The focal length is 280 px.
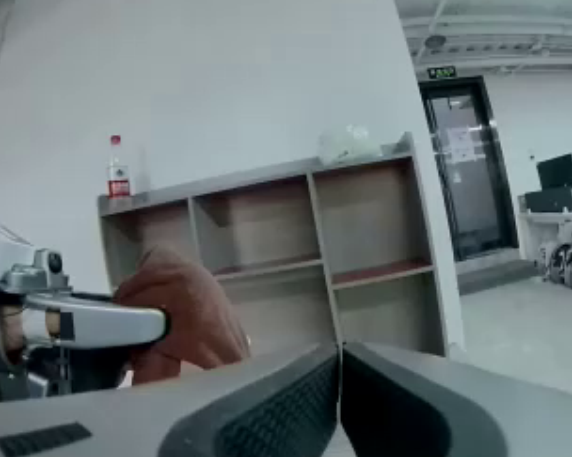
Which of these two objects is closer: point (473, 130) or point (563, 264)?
point (563, 264)

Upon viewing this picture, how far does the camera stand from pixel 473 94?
2.926 metres

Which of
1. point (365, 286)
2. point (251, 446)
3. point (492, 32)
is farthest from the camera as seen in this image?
point (492, 32)

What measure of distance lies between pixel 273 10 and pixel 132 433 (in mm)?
1073

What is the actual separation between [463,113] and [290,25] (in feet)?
10.561

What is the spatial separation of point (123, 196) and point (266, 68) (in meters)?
0.585

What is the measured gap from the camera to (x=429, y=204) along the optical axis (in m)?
0.727

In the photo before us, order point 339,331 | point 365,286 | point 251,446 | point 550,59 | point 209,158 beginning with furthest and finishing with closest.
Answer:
point 550,59 → point 209,158 → point 365,286 → point 339,331 → point 251,446

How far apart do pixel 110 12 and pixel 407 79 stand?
48.47 inches

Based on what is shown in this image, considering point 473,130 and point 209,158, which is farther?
point 473,130

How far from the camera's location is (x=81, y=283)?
38.36 inches

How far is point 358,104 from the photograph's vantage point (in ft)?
2.494

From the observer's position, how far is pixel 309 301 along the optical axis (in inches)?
31.68

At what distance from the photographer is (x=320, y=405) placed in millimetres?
96

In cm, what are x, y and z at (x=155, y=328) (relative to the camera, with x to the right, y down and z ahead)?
(-9.7, 7.3, 20.1)

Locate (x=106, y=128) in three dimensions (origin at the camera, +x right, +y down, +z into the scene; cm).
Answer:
(-65.9, -34.5, 93.9)

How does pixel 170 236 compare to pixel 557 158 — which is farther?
pixel 557 158

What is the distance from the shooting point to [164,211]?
867 mm

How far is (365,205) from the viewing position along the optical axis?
76.5 cm

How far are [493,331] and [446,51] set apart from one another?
123.50 inches

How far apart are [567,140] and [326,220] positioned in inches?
161.82

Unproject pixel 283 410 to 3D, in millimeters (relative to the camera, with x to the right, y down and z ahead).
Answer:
(-2, 54, 79)

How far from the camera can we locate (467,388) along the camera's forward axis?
0.212 ft
